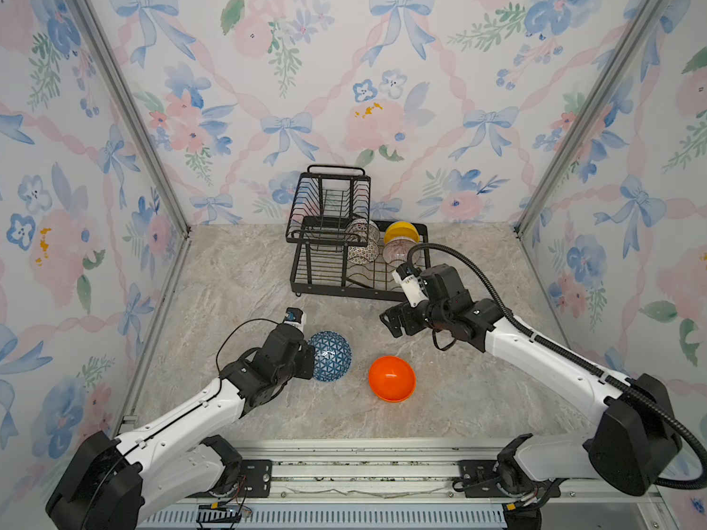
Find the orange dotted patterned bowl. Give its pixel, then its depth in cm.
(368, 253), 112.2 cm
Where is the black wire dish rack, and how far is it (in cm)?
(338, 251), 90.3 cm
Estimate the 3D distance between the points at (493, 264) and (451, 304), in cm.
59.4
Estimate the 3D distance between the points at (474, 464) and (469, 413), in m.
0.11
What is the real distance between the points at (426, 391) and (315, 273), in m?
0.47
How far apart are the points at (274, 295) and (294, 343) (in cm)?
42.8
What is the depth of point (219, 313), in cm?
101.6
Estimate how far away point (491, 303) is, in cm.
60.7
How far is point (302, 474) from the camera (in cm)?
76.5
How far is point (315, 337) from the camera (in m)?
0.84
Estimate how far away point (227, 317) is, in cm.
100.5
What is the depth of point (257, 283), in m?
1.08
